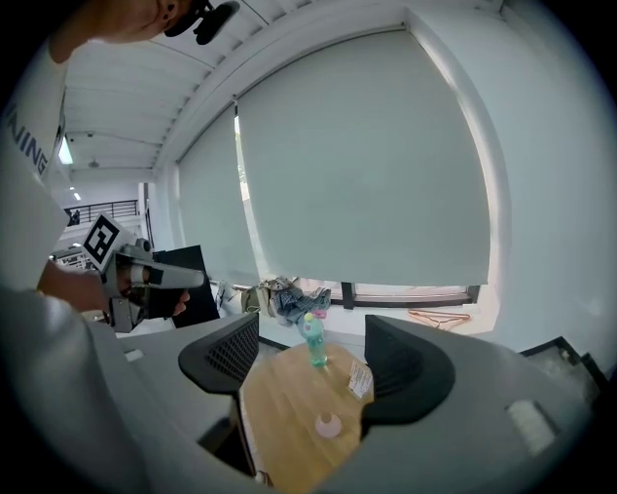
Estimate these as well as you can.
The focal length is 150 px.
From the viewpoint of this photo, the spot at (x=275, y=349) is 120 cm away.
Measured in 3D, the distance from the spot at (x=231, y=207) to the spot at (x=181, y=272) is 144 cm.
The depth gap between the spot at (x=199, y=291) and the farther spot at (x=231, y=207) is 31 cm.
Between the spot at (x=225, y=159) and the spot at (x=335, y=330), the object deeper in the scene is the spot at (x=225, y=159).
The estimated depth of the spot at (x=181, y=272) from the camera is 16 cm.
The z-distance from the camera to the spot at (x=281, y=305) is 91 cm.
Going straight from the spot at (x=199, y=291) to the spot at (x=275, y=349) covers 85 cm.
